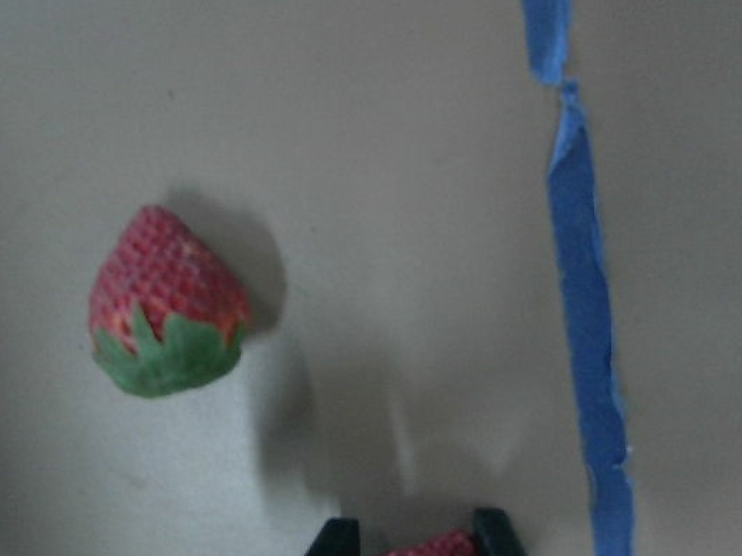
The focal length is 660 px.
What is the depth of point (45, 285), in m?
0.149
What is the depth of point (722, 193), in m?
0.134
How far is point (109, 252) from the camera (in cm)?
14.6
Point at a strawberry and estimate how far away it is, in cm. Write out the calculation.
Pixel: (168, 307)
Edges: (107, 260), (221, 375)
Span in the image = sqrt((221 - 107)**2 + (375 - 260)**2) = 162 px
Actual span ~ 3.2 cm
Distance from the camera = focal length * actual span / span in the image = 660 * 3.2 / 162 = 13.0 cm
